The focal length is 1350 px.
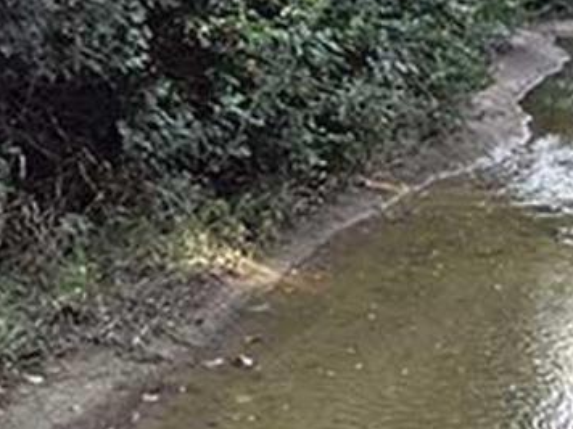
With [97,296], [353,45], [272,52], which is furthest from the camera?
[353,45]

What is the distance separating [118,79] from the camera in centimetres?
847

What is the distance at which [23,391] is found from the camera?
274 inches

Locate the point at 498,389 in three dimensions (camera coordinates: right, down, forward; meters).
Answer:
(1.21, 1.00, 7.63)

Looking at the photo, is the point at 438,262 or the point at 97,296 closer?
the point at 97,296

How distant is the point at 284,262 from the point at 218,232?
22.4 inches

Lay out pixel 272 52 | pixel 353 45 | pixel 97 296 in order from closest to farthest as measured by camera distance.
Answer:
pixel 97 296
pixel 272 52
pixel 353 45

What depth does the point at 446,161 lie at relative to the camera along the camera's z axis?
13.4 m

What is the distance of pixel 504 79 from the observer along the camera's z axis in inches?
752

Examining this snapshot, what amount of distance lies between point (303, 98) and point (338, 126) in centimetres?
77

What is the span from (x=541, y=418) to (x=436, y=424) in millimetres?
615

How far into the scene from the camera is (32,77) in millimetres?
7966

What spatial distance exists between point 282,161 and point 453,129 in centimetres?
421

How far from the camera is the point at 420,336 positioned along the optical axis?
841cm

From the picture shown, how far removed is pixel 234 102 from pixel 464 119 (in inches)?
220

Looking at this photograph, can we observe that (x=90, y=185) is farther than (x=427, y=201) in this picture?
No

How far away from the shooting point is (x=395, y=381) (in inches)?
302

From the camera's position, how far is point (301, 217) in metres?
10.5

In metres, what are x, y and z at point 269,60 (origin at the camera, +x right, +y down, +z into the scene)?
(-0.12, -1.08, 9.53)

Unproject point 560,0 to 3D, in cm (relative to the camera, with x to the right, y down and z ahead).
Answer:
(593, -463, 2889)

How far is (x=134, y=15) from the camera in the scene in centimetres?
814

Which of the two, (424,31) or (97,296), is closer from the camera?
(97,296)

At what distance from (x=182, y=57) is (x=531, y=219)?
12.7 feet
